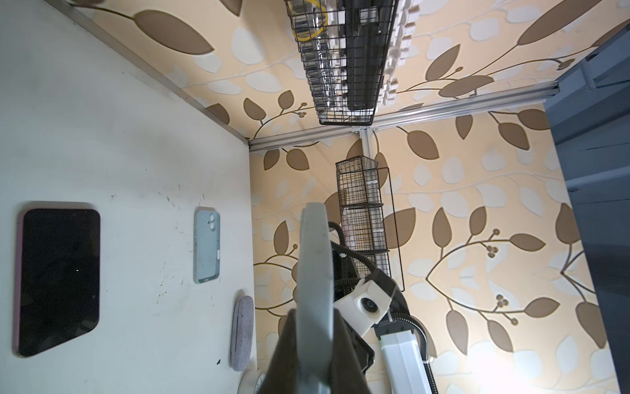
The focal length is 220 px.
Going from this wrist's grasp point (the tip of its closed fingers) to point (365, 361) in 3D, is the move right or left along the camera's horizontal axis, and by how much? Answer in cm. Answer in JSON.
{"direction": "right", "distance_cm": 6.2}

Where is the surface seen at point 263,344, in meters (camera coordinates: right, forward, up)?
(-0.170, 0.738, -0.462)

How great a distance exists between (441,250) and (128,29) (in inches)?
33.54

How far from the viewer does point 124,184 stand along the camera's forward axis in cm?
34.8

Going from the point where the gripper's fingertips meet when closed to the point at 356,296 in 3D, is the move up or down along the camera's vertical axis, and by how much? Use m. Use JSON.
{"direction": "down", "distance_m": 0.058}

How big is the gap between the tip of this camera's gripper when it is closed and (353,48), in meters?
0.242

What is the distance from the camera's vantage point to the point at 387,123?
72.3cm

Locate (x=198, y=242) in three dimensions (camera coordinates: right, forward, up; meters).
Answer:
(-0.255, 0.482, -0.092)

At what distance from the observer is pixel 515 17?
1.348ft

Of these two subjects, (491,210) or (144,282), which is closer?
(144,282)

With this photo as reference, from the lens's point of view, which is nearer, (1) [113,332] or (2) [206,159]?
(1) [113,332]

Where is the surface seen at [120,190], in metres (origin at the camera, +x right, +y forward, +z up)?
(-0.301, 0.340, 0.009)

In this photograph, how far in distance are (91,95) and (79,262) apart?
0.724 feet

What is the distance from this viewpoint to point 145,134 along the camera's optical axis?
39.2cm

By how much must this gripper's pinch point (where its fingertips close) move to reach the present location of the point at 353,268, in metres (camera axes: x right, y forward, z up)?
(0.066, 0.272, -0.061)

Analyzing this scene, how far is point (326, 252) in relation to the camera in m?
0.077

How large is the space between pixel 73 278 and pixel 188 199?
0.734ft

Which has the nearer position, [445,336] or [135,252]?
[135,252]

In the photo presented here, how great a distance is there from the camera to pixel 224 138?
63.4cm

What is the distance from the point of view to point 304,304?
0.069 metres

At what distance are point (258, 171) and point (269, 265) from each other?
32.4 centimetres

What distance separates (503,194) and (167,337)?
0.886 m

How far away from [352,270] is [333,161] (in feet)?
1.534

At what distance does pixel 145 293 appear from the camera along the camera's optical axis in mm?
360

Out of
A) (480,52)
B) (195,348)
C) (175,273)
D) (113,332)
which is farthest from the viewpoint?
(480,52)

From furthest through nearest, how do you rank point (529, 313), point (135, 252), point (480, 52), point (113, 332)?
1. point (529, 313)
2. point (480, 52)
3. point (135, 252)
4. point (113, 332)

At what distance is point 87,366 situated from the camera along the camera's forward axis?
279 millimetres
